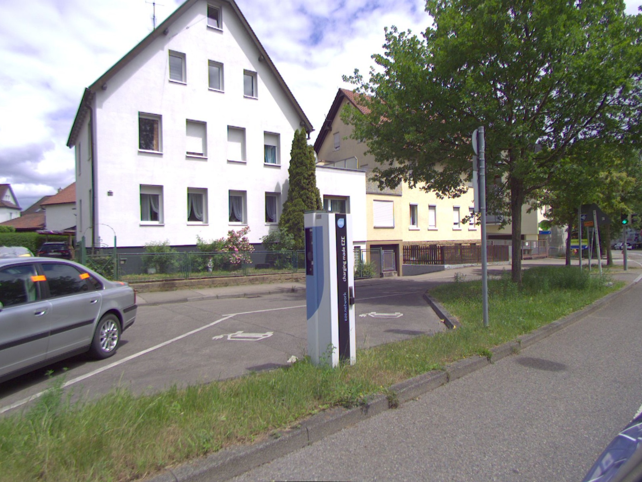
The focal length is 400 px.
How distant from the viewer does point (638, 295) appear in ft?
37.1

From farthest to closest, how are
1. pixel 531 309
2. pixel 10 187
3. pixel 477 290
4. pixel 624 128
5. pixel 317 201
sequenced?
pixel 10 187 > pixel 317 201 > pixel 624 128 > pixel 477 290 > pixel 531 309

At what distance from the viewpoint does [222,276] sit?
15481mm

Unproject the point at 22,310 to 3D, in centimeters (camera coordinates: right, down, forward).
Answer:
(-307, 68, 403)

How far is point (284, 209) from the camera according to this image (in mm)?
19529

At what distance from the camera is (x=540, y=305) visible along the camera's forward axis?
322 inches

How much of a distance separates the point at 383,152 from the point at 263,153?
8.48 metres

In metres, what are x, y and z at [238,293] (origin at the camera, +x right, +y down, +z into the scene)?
(-2.84, 1.74, 13.62)

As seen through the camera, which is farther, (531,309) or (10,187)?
(10,187)

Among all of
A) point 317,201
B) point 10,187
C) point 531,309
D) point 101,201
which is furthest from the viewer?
point 10,187

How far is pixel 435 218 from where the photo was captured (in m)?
27.8

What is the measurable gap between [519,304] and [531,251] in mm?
31046

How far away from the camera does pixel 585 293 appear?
10114 mm

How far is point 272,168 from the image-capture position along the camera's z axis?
1995 cm

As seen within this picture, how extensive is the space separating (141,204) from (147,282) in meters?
4.61

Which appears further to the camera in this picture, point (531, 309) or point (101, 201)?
point (101, 201)

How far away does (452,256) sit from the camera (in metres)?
24.1

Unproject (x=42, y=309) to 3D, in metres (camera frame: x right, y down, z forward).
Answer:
(-3.10, 0.73, 4.36)

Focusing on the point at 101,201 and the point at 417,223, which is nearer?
the point at 101,201

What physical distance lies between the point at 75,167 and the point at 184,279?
514 inches

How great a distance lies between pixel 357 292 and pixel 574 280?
254 inches

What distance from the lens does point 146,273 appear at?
15.6m

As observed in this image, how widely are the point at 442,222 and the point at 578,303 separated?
1999 cm
